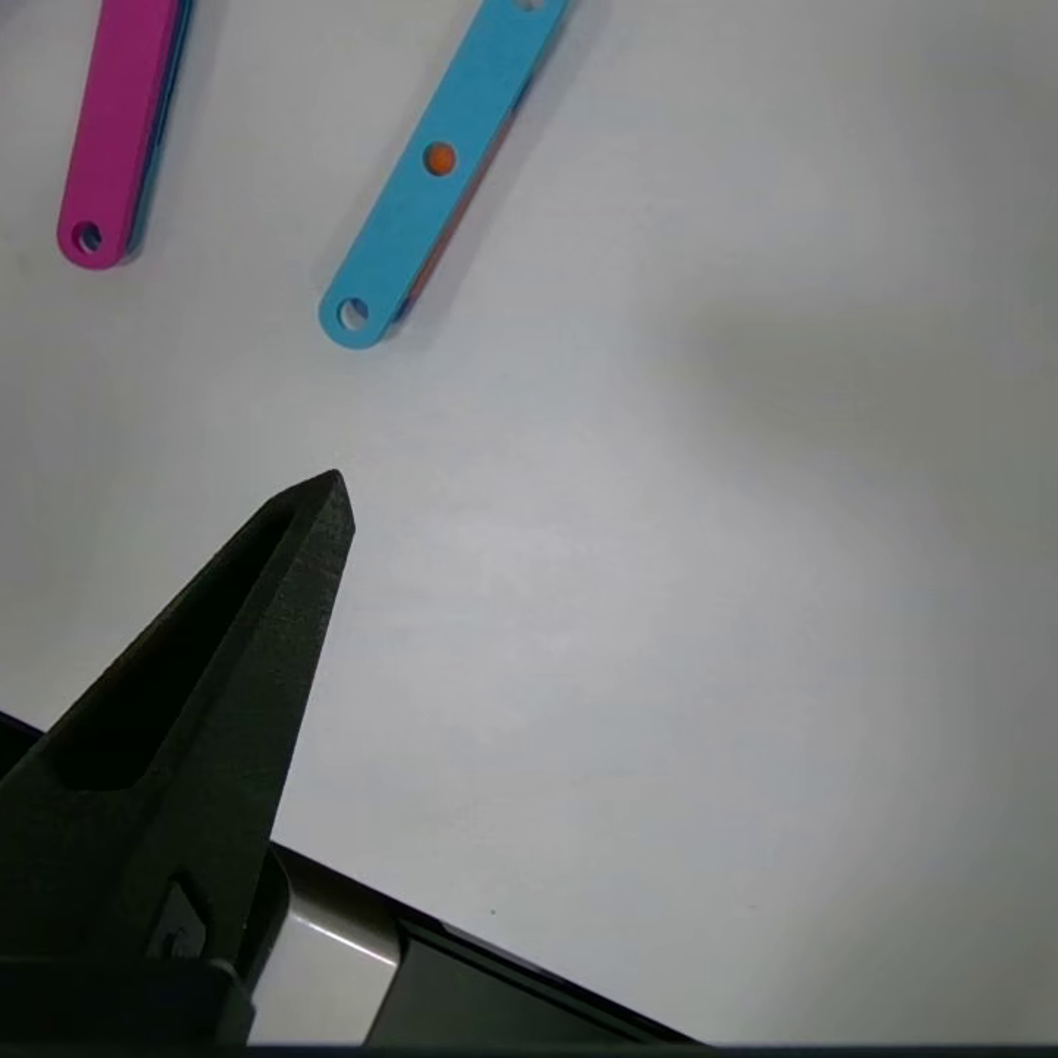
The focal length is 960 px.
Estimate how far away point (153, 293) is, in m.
0.294
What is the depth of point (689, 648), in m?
0.298
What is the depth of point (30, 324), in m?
0.299
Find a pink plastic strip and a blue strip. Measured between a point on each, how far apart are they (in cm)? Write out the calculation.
Pink plastic strip: pixel (131, 56), depth ≈ 27.0 cm
Blue strip: pixel (478, 108), depth ≈ 26.5 cm
Offset in the image plane ≈ 10.2 cm
Depth offset = 27.0 - 26.5 = 0.5 cm
Straight-line distance = √(offset in the image plane² + depth offset²) = √(10.2² + 0.5²) = 10.2 cm
